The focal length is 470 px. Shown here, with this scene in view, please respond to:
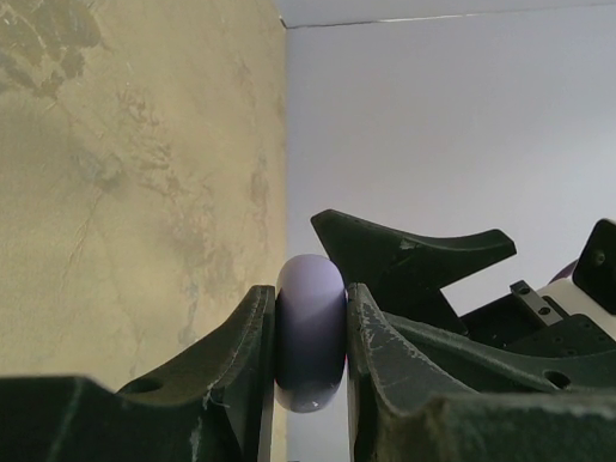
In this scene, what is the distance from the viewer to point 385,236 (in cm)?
25.2

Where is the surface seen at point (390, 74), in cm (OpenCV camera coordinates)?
(14.1, -26.6, 77.7)

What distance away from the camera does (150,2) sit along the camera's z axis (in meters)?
0.335

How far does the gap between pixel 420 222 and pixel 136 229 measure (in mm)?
520

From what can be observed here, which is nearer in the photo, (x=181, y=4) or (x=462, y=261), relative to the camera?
(x=462, y=261)

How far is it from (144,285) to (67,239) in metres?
0.081

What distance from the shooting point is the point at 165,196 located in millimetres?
355

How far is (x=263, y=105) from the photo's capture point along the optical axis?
633 mm

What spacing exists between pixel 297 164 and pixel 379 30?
0.276m

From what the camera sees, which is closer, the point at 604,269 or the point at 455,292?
the point at 604,269

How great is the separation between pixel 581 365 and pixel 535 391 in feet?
0.087

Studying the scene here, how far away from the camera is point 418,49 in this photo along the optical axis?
0.775 m

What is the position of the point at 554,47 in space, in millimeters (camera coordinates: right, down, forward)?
(412, -307, 737)

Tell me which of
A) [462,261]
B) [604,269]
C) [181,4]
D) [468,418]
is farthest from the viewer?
[181,4]

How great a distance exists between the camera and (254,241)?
575 mm

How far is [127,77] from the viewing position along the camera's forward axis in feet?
1.003

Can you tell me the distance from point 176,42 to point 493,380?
0.342 metres

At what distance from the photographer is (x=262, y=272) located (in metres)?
0.608

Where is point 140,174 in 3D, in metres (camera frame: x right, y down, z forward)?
(-0.113, -0.039, 0.321)

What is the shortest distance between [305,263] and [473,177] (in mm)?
658

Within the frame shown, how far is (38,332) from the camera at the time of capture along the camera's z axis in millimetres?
229

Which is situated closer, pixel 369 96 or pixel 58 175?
pixel 58 175

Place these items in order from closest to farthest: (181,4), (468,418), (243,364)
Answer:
(468,418) < (243,364) < (181,4)
